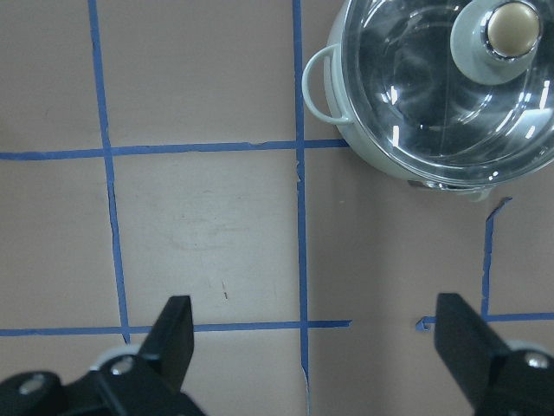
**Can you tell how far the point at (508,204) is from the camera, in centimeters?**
51.0

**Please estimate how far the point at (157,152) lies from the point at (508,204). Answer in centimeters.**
44.5

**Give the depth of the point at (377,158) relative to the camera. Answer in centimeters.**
39.9

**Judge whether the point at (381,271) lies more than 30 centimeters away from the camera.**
yes

